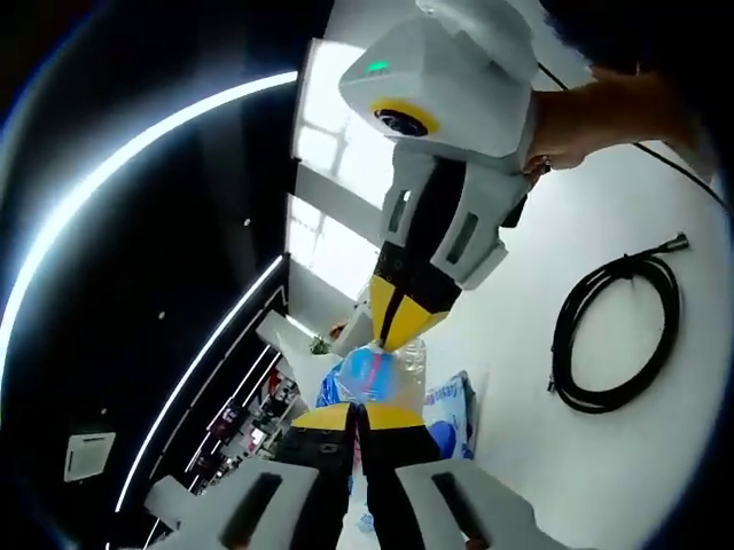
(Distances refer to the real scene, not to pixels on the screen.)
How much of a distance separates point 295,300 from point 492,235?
596.0cm

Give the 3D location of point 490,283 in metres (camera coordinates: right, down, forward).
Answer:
(0.222, -0.008, 0.387)

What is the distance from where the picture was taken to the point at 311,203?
3.60 m

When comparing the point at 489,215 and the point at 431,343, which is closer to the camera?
the point at 489,215

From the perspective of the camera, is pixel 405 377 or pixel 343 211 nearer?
pixel 405 377

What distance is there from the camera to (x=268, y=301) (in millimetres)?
5141

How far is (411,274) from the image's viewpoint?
0.500 ft

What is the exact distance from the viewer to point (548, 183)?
0.33 m

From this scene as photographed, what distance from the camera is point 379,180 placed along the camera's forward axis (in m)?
2.73

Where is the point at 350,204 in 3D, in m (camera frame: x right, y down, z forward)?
(-0.191, -1.165, 3.240)

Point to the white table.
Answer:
[642,458]

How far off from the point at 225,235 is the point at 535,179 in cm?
377.7

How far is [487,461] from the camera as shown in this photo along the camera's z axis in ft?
0.52

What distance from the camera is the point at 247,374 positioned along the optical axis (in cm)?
479.9

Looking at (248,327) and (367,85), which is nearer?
(367,85)

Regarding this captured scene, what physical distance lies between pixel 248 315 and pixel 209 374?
157.1 cm

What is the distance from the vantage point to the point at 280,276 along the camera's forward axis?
16.890 feet

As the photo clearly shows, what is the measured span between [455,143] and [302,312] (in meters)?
6.04

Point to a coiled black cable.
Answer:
[614, 332]
